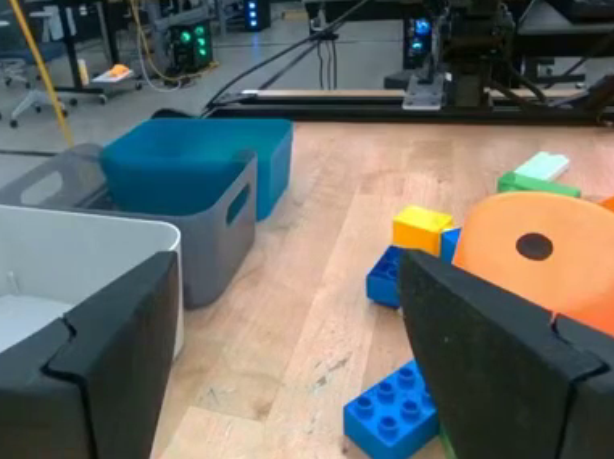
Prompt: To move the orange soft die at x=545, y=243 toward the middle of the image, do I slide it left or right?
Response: left

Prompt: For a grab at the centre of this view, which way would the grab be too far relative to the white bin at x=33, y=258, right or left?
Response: right

